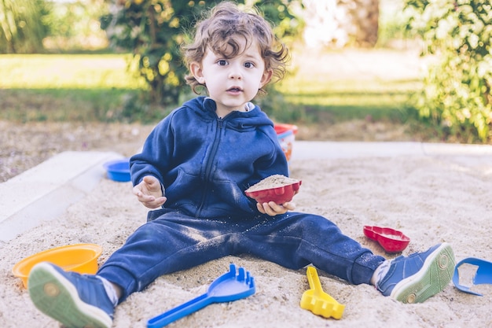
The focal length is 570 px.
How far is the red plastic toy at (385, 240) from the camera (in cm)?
239.1
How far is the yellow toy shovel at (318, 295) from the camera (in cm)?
178.0
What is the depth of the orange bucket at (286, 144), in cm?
327.1
